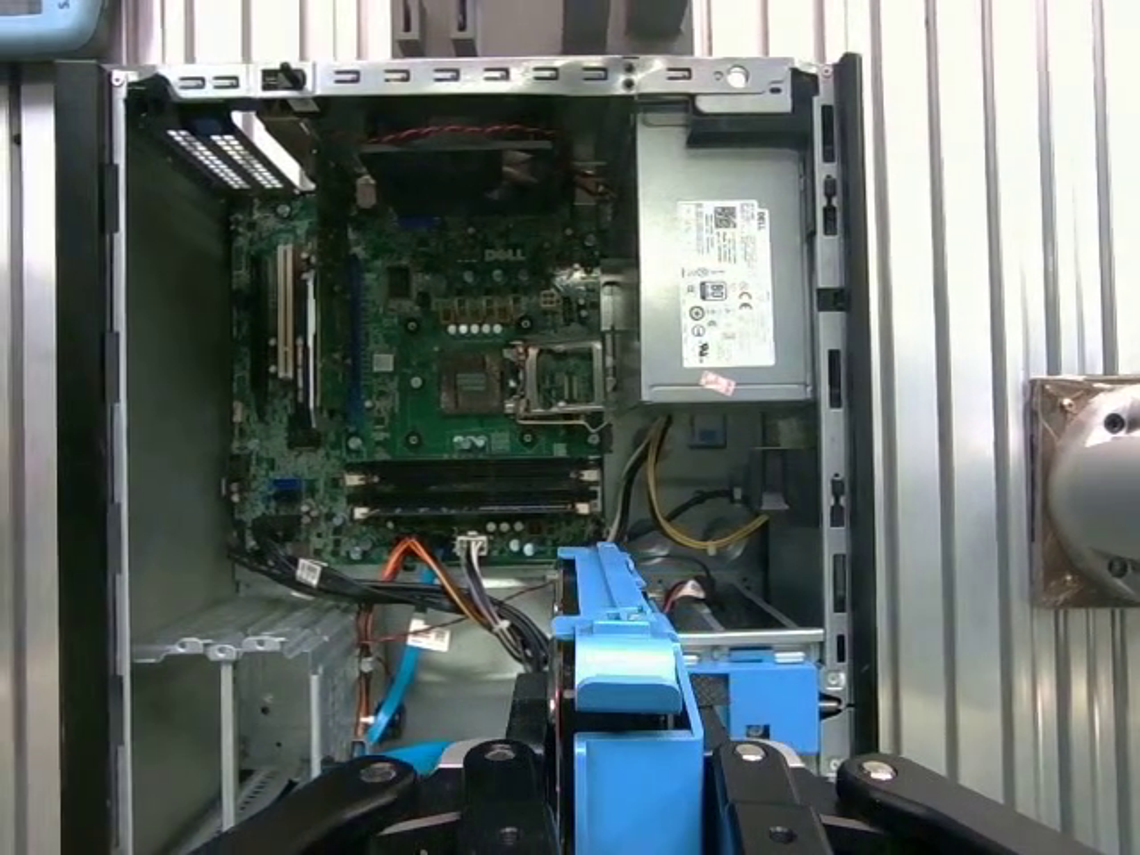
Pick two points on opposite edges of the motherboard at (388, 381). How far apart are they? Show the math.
True span ≈ 24.3 cm
Endpoints: (233, 377), (605, 387)
Span in pixels = √((605 - 233)² + (387 - 377)²) = 372 px
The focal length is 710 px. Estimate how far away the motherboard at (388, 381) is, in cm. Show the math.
Distance = focal length × true span / span in pixels = 710 × 24.3 / 372 = 46.4 cm
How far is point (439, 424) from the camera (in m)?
0.463
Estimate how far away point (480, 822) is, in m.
0.095
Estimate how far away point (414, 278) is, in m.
0.465
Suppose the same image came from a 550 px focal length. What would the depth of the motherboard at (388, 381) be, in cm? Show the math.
Distance = focal length × true span / span in pixels = 550 × 24.3 / 372 = 35.9 cm
